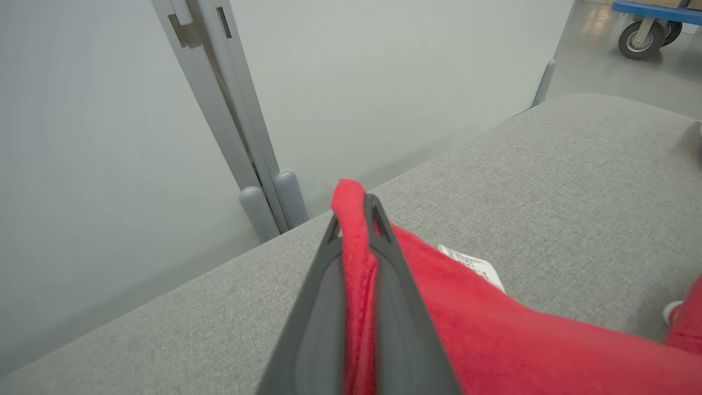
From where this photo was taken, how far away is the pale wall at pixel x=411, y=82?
19.9 inches
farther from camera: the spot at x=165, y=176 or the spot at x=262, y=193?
The spot at x=262, y=193
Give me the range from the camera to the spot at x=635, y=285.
6.9 inches
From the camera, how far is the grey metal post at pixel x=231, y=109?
14.4 inches
